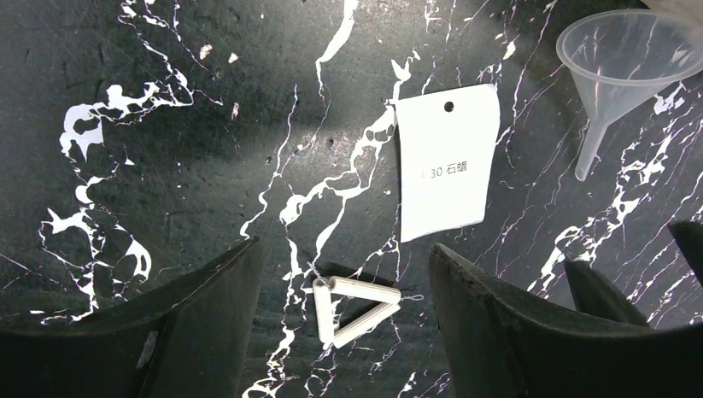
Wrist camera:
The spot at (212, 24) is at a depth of 16cm.
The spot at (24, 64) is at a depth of 15cm.
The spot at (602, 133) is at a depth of 24cm.
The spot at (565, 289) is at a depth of 32cm.
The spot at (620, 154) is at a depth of 26cm.
